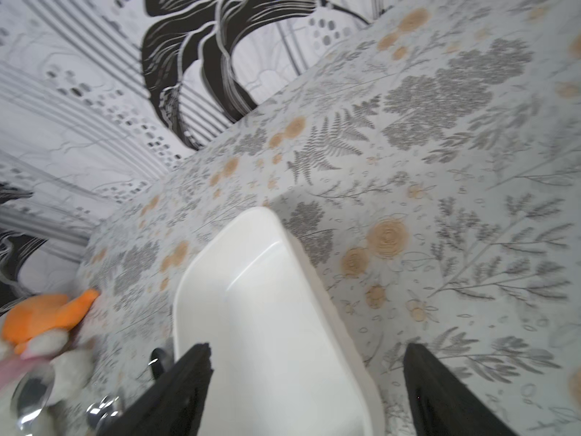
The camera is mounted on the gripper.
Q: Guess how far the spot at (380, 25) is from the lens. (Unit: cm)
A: 36.7
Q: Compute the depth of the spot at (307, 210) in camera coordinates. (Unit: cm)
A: 31.3
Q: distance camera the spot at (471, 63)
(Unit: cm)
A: 25.4
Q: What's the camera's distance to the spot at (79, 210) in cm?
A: 72.7
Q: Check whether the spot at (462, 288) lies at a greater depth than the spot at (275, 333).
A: no
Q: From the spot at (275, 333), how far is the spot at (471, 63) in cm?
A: 35.0
